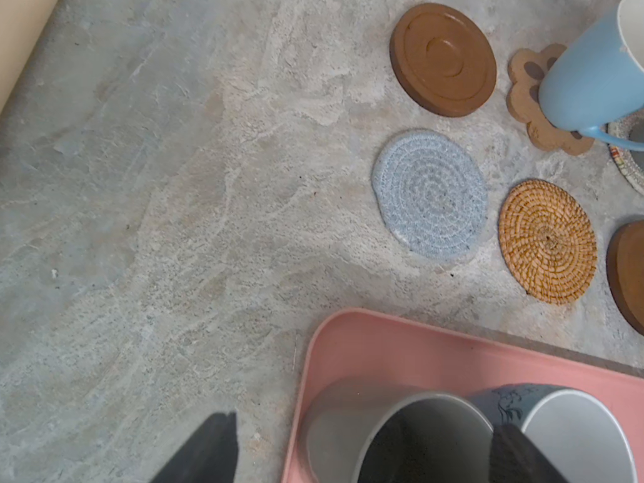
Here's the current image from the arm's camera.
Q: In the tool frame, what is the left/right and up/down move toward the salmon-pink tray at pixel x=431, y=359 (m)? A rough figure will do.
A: right by 0.06 m; down by 0.16 m
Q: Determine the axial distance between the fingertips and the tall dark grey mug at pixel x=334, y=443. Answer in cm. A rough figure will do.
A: around 8 cm
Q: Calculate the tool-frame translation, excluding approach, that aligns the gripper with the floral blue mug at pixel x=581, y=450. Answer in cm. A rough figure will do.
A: right by 13 cm; down by 15 cm
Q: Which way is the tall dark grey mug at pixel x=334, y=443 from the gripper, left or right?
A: left
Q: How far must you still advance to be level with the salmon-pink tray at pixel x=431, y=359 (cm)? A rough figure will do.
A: around 17 cm
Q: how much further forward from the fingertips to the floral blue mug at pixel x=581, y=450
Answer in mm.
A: around 96 mm
